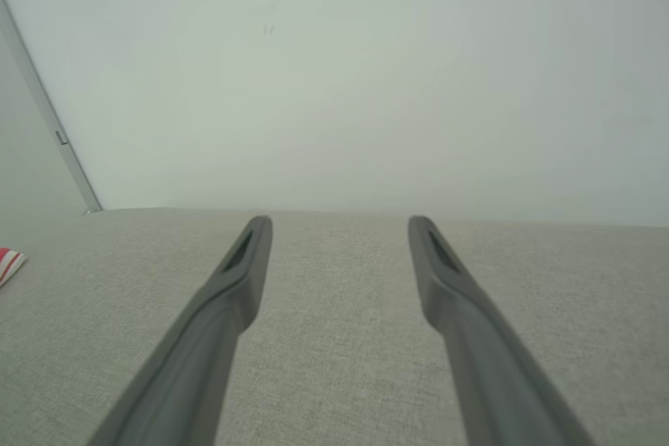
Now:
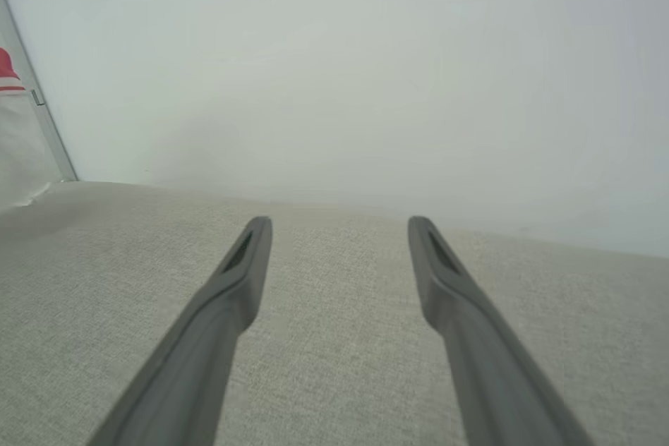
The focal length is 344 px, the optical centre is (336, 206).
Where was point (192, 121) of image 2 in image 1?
[207, 146]
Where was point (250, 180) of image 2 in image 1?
[263, 195]
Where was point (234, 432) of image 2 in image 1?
[290, 376]
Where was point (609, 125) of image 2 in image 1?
[576, 117]
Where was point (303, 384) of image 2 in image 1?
[336, 340]
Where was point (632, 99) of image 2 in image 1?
[593, 92]
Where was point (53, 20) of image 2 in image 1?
[73, 67]
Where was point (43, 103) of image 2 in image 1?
[66, 142]
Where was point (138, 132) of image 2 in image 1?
[157, 161]
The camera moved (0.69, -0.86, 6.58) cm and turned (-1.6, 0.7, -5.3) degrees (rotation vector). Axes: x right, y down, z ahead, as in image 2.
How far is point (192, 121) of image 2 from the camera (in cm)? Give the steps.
Match in image 1: (207, 146)
Lens distortion: small
Corrected for the turn = (207, 146) rotated by (1.6, -0.7, 5.3) degrees = (208, 124)
Shift in x = 208 − 192 = 16 px
Pixels from centre = 208 − 336 = -128 px
Depth = (focal length × move right − pixels from centre × move ahead) ÷ shift = (344 × 0.69 − (-128) × 6.58) ÷ 16 = (237.36 − (-842.24)) ÷ 16 = 1079.6 ÷ 16 = 67.5 cm
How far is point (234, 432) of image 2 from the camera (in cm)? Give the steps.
Match in image 1: (290, 376)
Lens distortion: small
Corrected for the turn = (290, 376) rotated by (1.6, -0.7, 5.3) degrees = (271, 359)
Shift in y = 359 − 432 = -73 px
Pixels from centre = 359 − 206 = 153 px
Depth = (focal length × move down − pixels from centre × move ahead) ÷ shift = (344 × (-0.86) − 153 × 6.58) ÷ (-73) = (-295.84 − 1006.74) ÷ (-73) = -1302.58 ÷ (-73) = 17.8 cm
